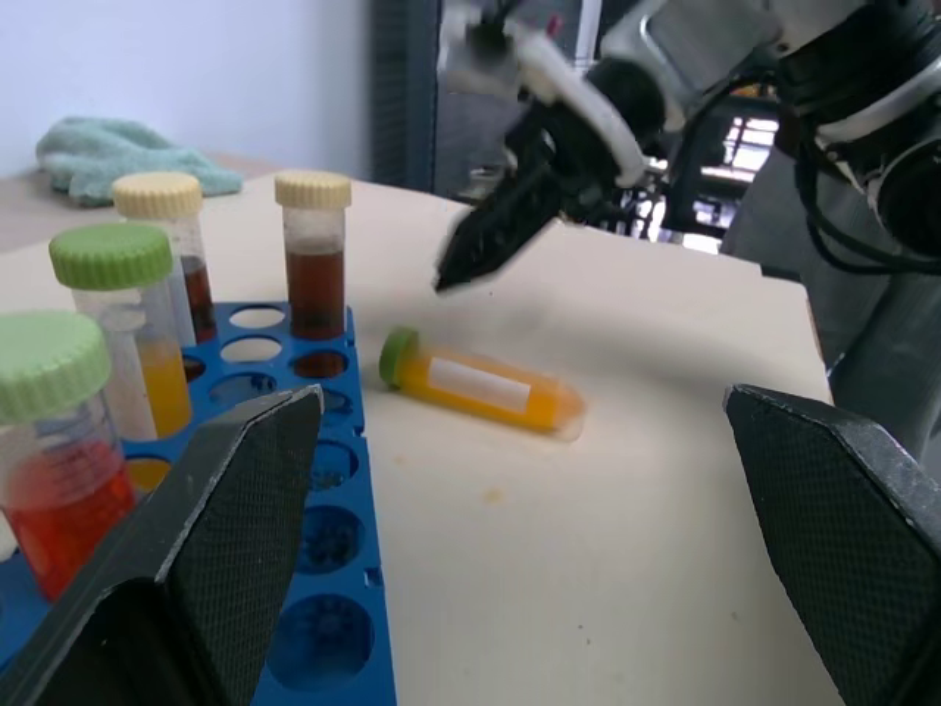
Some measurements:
Question: Need the yellow-filled tube at <478, 386>'s length. I need it in cm.
Answer: About 11.3 cm.

Question: Give your best guess for how wide the yellow-filled tube at <478, 386> is. I need it in cm.
Answer: About 3.1 cm.

Question: Give me the range from the camera to the yellow-filled tube at <478, 386>. I need it in cm.
Answer: About 31.1 cm.

